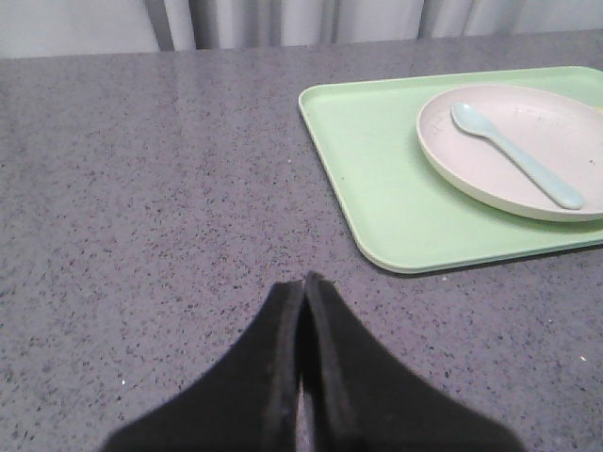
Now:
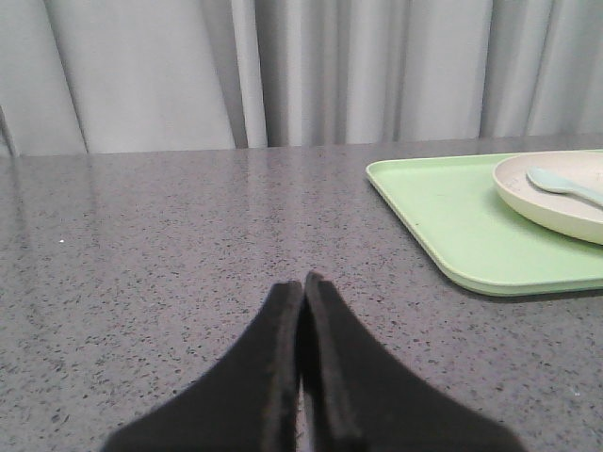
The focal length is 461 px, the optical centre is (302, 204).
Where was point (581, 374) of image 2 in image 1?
[456, 357]
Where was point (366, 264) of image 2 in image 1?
[292, 232]
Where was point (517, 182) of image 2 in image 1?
[441, 120]
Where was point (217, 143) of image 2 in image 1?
[138, 44]
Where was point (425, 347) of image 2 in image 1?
hidden
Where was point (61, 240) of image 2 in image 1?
out of view
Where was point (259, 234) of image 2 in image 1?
[190, 193]
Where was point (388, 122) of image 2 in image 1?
[326, 19]
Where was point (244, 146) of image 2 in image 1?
[169, 47]
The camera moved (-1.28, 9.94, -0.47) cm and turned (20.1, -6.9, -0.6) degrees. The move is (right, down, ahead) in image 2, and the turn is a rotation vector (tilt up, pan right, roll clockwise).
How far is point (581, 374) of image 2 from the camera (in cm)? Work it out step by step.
Same point in image 1: (456, 357)
Lens distortion: small
With the camera's turn undone = (456, 357) rotated by (-20.1, 6.9, 0.6) degrees = (561, 590)
Parallax in y = 590 - 374 = 216 px
Pixels from centre = 590 - 204 = 386 px
Depth = (focal length * move down - pixels from centre * move ahead) / parallax = (461 * 9.94 - 386 * (-0.47)) / 216 = (4582.34 - (-181.42)) / 216 = 4763.76 / 216 = 22.1 cm
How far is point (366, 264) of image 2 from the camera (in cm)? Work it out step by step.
Same point in image 1: (292, 232)
Lens distortion: small
With the camera's turn undone = (292, 232) rotated by (-20.1, 6.9, 0.6) degrees = (349, 406)
Parallax in y = 406 - 264 = 142 px
Pixels from centre = 406 - 204 = 202 px
Depth = (focal length * move down - pixels from centre * move ahead) / parallax = (461 * 9.94 - 202 * (-0.47)) / 142 = (4582.34 - (-94.94)) / 142 = 4677.28 / 142 = 32.9 cm
